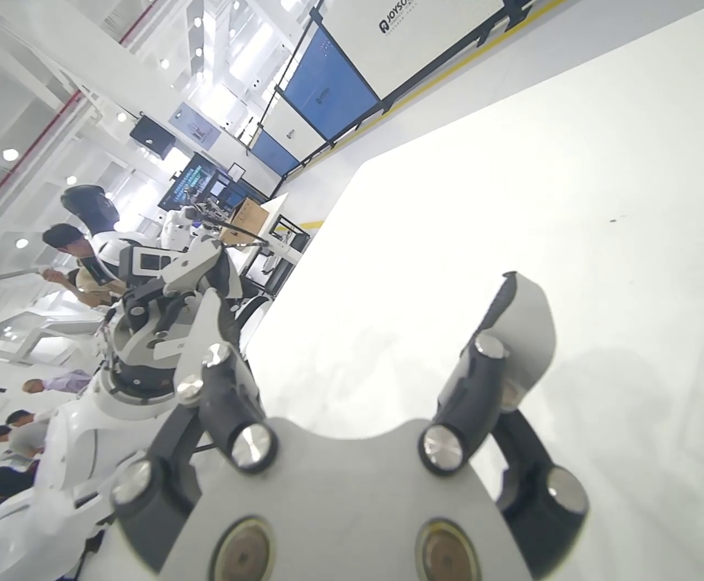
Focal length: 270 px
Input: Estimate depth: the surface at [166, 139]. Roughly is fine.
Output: About 3.4m.
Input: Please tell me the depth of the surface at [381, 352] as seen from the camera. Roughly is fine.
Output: About 0.3m.
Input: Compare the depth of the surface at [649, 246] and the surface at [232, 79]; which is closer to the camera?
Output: The surface at [649, 246].
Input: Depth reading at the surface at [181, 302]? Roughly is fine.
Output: About 0.2m.
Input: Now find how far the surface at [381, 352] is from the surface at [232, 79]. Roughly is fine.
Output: About 5.7m.
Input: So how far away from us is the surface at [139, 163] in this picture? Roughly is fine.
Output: About 3.8m.
